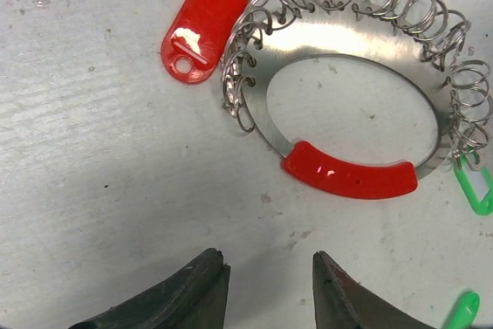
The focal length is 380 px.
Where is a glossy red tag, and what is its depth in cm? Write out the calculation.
Location: (193, 45)
Endpoints: (174, 21), (224, 46)
Apparent span = sqrt((224 - 174)^2 + (46 - 21)^2) = 56 px
Actual span: about 2.2 cm
Depth = focal length * actual span / apparent span = 380 * 2.2 / 56 = 14.9 cm
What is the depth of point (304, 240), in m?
0.19
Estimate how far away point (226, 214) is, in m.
0.17
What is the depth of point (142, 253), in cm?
15.5
